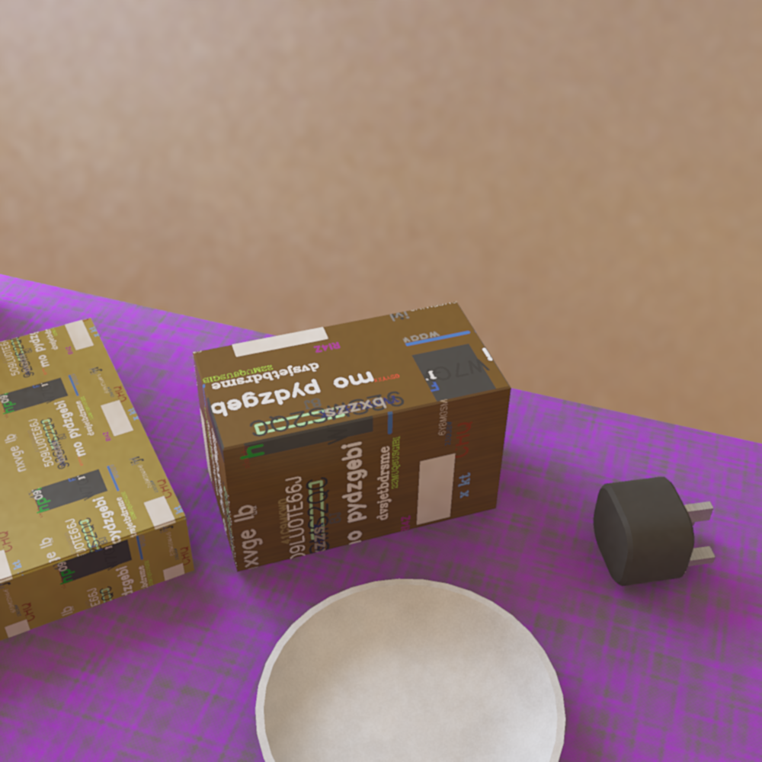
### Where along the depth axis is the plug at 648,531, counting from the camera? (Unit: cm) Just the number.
45.3

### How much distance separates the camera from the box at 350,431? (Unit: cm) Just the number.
44.4

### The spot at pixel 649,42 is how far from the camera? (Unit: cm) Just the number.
64.5

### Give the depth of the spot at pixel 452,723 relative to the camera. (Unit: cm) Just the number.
42.0

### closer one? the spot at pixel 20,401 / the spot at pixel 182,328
spot at pixel 20,401

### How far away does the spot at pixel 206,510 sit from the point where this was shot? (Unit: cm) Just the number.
50.7

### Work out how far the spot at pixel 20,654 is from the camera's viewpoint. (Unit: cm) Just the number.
44.6

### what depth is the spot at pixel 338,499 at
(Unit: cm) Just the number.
46.9

